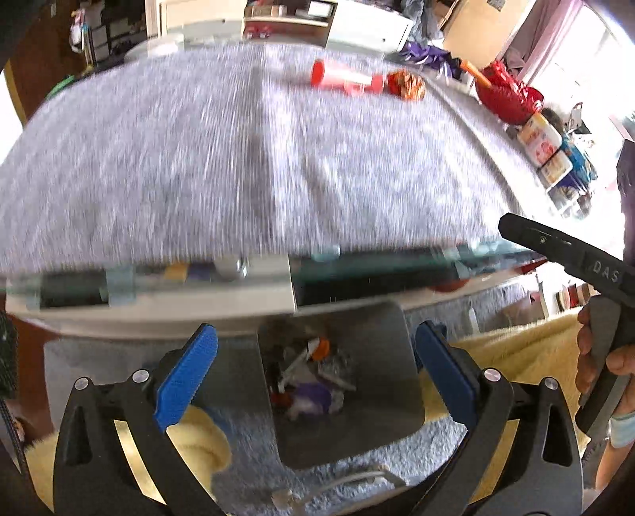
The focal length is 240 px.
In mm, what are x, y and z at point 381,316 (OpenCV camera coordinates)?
(84, 81, 311)

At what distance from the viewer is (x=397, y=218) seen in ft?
0.566

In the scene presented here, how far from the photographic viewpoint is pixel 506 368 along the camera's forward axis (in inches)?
10.10

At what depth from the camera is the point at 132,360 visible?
1.235 feet

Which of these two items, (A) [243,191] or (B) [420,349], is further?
(A) [243,191]

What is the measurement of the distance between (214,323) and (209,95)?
275mm

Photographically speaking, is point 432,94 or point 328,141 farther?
point 432,94

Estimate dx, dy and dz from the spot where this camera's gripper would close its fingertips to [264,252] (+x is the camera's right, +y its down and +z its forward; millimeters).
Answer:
(-31, -36, 8)

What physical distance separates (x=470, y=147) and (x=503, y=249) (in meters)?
0.164

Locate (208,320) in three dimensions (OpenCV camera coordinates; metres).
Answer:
(-0.134, 0.079, 0.271)

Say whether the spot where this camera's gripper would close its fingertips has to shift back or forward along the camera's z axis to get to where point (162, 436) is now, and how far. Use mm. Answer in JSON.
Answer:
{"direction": "back", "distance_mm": 91}

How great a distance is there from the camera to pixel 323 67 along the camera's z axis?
0.714ft

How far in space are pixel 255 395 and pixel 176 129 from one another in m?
0.462

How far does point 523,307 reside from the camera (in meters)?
0.554

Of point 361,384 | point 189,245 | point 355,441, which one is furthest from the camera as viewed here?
point 361,384

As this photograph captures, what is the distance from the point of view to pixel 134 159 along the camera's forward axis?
14.8 centimetres

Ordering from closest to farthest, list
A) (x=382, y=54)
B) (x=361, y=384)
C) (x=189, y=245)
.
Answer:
1. (x=189, y=245)
2. (x=361, y=384)
3. (x=382, y=54)

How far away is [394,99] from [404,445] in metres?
0.688

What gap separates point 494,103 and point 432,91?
9.84 inches

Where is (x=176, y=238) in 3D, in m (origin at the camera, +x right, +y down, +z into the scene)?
(-0.086, -0.010, 0.130)

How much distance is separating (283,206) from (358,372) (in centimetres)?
39.9

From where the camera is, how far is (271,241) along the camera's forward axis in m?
0.142

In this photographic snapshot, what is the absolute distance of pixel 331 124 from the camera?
0.210 meters

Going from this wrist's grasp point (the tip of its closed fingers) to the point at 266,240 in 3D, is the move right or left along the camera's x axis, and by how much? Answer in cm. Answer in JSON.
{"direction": "left", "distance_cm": 3.0}

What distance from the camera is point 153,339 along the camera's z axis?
39.4cm

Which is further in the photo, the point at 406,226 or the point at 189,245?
the point at 406,226

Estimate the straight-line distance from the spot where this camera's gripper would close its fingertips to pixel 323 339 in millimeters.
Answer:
365
